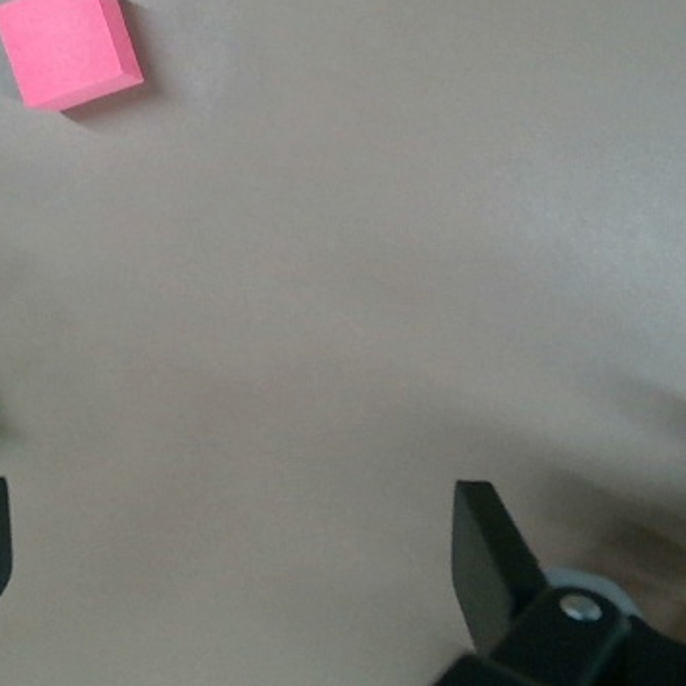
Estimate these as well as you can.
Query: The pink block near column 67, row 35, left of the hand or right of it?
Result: Left.
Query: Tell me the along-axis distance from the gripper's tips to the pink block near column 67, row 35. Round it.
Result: 28 centimeters.
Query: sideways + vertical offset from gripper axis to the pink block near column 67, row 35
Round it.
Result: Left: 11 centimeters, up: 15 centimeters.
